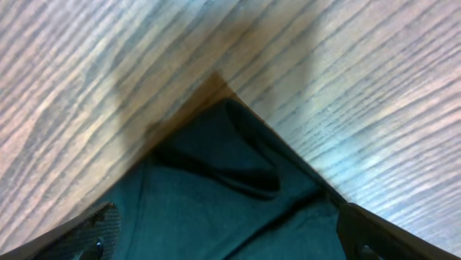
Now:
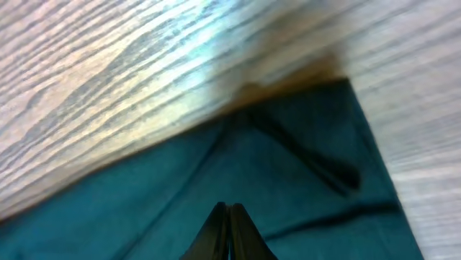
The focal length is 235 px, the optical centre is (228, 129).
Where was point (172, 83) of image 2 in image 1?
[88, 144]
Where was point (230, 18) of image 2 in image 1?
[113, 75]
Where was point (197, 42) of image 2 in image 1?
[93, 103]
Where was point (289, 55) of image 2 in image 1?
[176, 91]
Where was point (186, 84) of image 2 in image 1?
[100, 140]
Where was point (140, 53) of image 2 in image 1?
[48, 126]
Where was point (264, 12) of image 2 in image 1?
[139, 63]
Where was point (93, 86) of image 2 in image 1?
[18, 167]
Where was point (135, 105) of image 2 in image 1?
[64, 172]
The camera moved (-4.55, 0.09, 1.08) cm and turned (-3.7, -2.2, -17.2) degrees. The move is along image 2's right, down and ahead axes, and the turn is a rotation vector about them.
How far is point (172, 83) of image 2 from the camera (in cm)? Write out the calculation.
In image 1: (88, 144)
Lens distortion: small
Corrected for the turn = (88, 144) rotated by (3.7, 2.2, 17.2) degrees = (103, 89)
Shift in x = 103 - 172 = -69 px
Pixels from centre = 103 - 228 = -125 px
Depth = (focal length * move right - pixels from centre * move ahead) / shift = (235 * (-4.55) - (-125) * 1.08) / (-69) = (-1069.25 - (-135)) / (-69) = -934.25 / (-69) = 13.5 cm
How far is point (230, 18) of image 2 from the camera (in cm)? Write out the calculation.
In image 1: (113, 75)
Lens distortion: small
Corrected for the turn = (113, 75) rotated by (3.7, 2.2, 17.2) degrees = (145, 29)
Shift in x = 145 - 230 = -85 px
Pixels from centre = 145 - 228 = -83 px
Depth = (focal length * move right - pixels from centre * move ahead) / shift = (235 * (-4.55) - (-83) * 1.08) / (-85) = (-1069.25 - (-89.64)) / (-85) = -979.61 / (-85) = 11.5 cm
